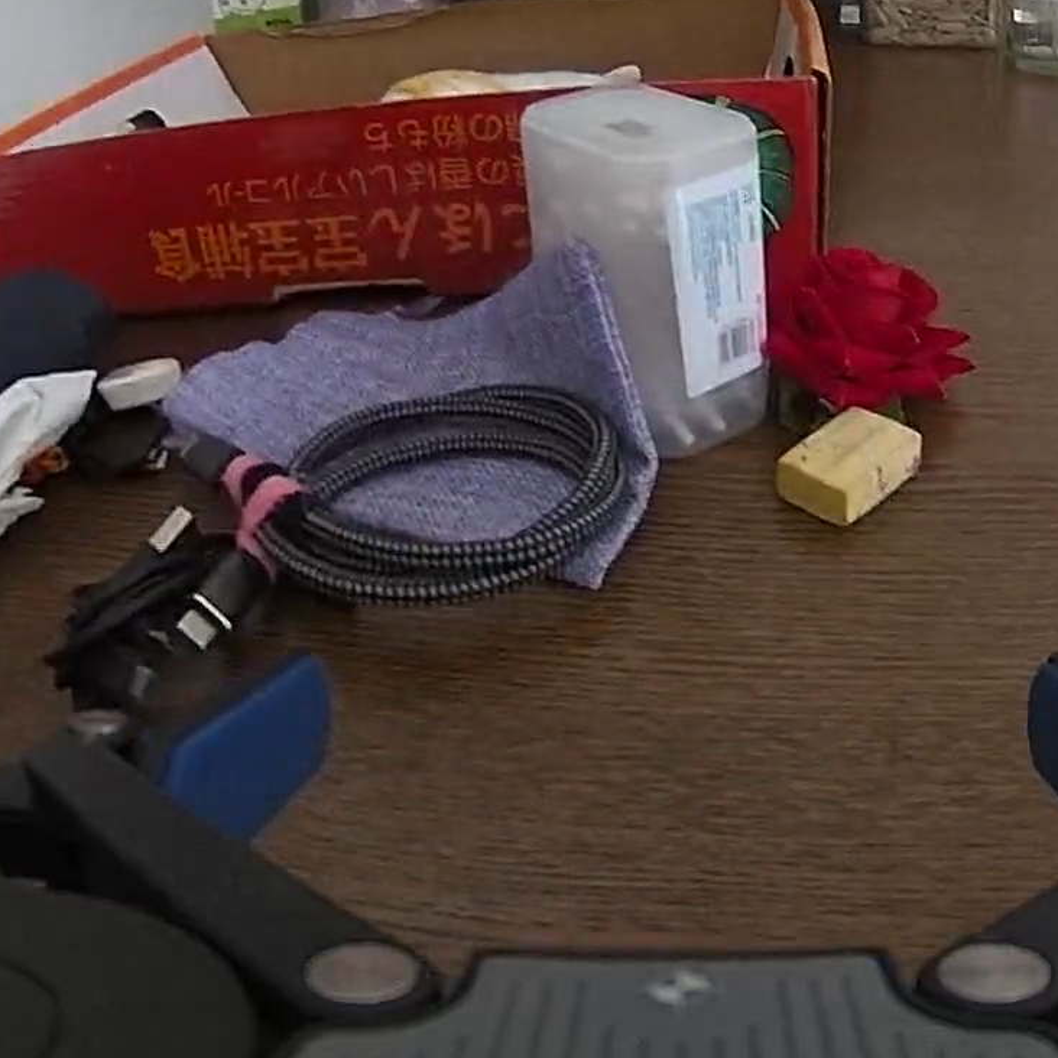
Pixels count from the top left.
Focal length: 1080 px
Suppose a fan blew on the yellow block at (x=849, y=467) from the side that faces the centre of the picture. Which way would it get pushed, right or left?
right
A hand sweeping in sideways from the left side of the frame would come level with which one first, the frosted plastic canister or the yellow block at (x=849, y=467)?
the frosted plastic canister
Working up from the photo's lower edge, would the yellow block at (x=849, y=467) be met sooner than the frosted plastic canister?
yes
